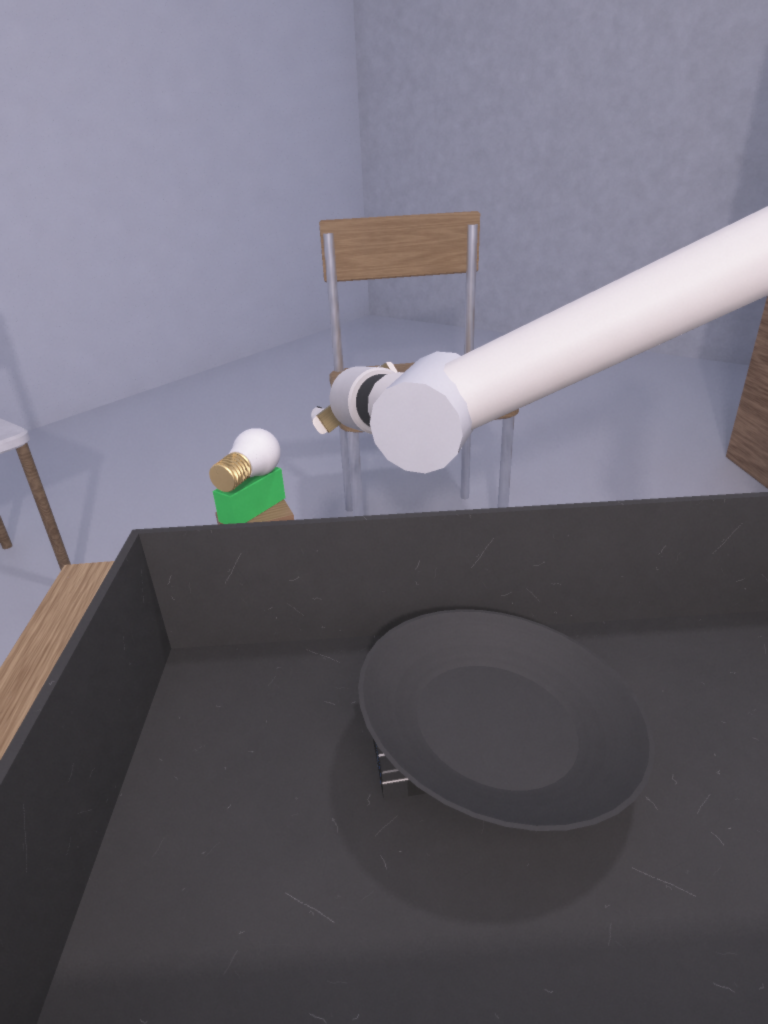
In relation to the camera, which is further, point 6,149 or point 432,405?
point 6,149

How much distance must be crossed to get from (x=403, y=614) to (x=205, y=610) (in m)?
0.17

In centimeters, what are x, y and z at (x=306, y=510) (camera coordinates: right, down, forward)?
(-25.1, -0.5, 201.7)

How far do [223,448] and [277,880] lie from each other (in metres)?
2.24

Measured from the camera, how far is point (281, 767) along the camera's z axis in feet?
1.40

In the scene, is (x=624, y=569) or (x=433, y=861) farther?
(x=624, y=569)

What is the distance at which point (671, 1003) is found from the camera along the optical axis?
30.2cm

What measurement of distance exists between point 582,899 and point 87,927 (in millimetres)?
274

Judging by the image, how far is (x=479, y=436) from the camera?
2470 mm

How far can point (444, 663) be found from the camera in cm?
45.6

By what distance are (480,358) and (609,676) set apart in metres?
0.26

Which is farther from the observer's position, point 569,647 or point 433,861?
point 569,647

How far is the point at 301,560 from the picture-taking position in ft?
1.63

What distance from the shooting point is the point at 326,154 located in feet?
11.97

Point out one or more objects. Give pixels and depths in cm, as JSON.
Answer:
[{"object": "plate", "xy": [506, 720], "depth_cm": 41.6}]

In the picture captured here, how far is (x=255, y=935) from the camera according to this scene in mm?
336

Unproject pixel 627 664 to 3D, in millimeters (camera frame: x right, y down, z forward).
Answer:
(195, 122, 498)

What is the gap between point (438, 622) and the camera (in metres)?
0.47
